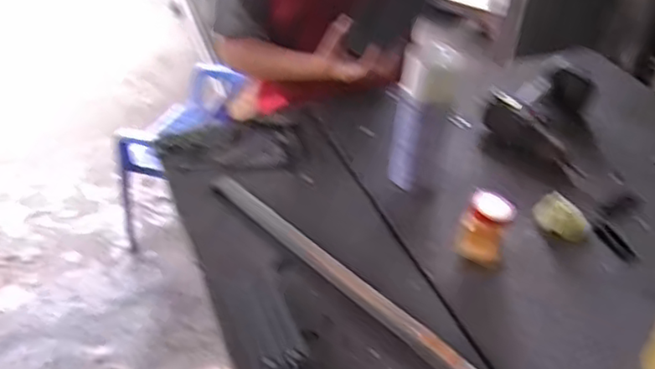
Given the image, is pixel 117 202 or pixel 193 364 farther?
pixel 117 202

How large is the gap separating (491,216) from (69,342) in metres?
1.607

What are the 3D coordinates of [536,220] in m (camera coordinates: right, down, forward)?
(0.281, 0.049, 0.876)

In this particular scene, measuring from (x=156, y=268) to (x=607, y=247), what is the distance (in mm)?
1832

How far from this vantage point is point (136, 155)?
2.074 metres

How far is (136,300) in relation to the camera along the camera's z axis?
6.925 feet

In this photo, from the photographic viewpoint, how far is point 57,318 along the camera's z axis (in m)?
2.041

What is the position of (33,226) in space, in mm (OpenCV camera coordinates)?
(-1072, 151, 2375)

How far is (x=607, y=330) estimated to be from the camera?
72.6 cm

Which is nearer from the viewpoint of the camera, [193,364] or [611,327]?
[611,327]

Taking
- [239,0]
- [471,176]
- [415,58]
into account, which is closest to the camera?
[415,58]

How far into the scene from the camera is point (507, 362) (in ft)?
2.360

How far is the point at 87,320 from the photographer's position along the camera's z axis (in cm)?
204.2

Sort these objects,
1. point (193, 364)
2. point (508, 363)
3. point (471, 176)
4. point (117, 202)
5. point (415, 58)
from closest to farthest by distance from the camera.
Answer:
1. point (508, 363)
2. point (415, 58)
3. point (471, 176)
4. point (193, 364)
5. point (117, 202)

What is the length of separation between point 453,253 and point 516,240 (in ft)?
0.269

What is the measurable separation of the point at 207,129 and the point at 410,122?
1.065ft

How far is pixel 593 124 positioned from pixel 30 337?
1.710m

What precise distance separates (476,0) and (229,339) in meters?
2.253

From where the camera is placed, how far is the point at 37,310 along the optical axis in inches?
81.23

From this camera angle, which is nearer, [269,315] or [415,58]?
[269,315]

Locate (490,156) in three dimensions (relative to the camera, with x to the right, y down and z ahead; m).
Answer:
(0.264, -0.045, 1.052)

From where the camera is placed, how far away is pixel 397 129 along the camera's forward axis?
91.7 cm

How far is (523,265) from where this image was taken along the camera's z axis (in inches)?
31.72
